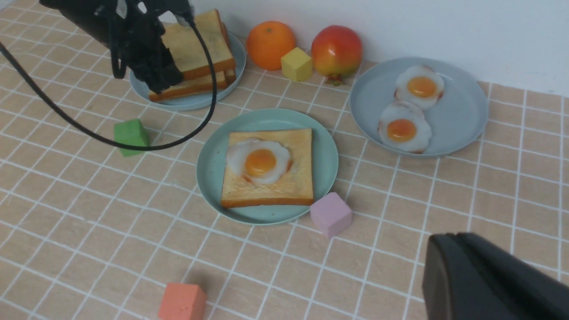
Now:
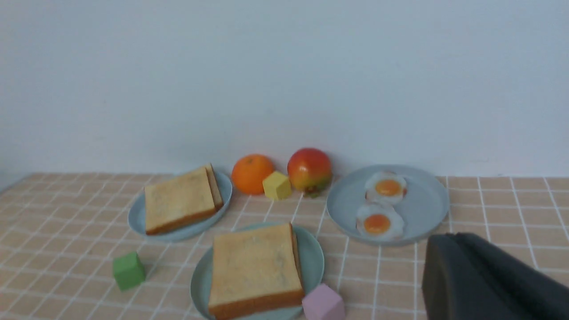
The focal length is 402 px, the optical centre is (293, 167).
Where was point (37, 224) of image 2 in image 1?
[32, 64]
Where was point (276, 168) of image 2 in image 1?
[299, 43]
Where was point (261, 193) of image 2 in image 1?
[278, 69]
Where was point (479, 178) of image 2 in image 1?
[526, 92]
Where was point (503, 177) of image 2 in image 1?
[553, 95]
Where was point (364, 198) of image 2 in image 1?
[392, 96]
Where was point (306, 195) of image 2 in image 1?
[327, 82]
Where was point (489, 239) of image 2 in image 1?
[518, 167]
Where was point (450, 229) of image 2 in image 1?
[479, 149]
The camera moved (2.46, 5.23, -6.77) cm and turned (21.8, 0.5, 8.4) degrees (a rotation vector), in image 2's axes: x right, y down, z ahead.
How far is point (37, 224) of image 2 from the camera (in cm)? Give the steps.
Same point in image 1: (32, 64)
Lens distortion: small
Corrected for the turn = (32, 64) rotated by (-21.8, -0.5, -8.4) degrees = (28, 258)
Disparity in y = 258 - 224 = 34 px
Pixels from centre = 258 - 167 = 91 px
Depth = (focal length × move down - pixels from centre × move ahead) / disparity = (402 × 5.23 - 91 × (-6.77)) / 34 = (2102.46 - (-616.07)) / 34 = 2718.53 / 34 = 80.0 cm
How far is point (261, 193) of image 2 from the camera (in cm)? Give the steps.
Same point in image 1: (278, 69)
Lens distortion: small
Corrected for the turn = (278, 69) rotated by (-21.8, -0.5, -8.4) degrees = (272, 227)
Disparity in y = 227 - 193 = 34 px
Pixels from centre = 227 - 167 = 60 px
Depth = (focal length × move down - pixels from centre × move ahead) / disparity = (402 × 5.23 - 60 × (-6.77)) / 34 = (2102.46 - (-406.2)) / 34 = 2508.66 / 34 = 73.8 cm
